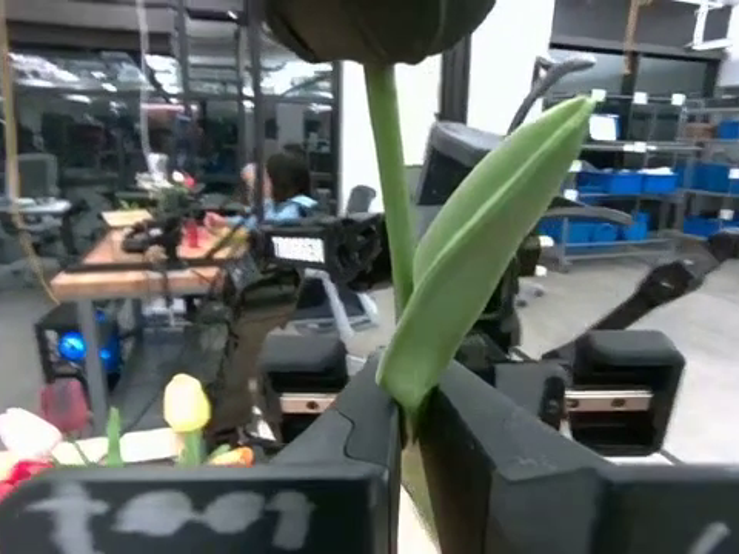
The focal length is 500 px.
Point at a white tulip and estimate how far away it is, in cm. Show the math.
Pixel: (30, 436)
Endpoints: (12, 452), (37, 417)
Span in pixels = √((37 − 12)² + (452 − 417)²) = 43 px
Actual span ≈ 3.3 cm
Distance = focal length × actual span / span in pixels = 500 × 3.3 / 43 = 38.4 cm
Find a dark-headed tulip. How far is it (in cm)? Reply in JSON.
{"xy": [368, 31], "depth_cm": 7.4}
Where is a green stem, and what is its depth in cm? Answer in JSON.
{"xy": [382, 86], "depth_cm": 8.0}
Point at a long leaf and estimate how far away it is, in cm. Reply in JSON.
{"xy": [491, 213], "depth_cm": 7.6}
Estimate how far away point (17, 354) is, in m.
3.047
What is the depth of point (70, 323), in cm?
238.4
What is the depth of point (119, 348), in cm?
271.5
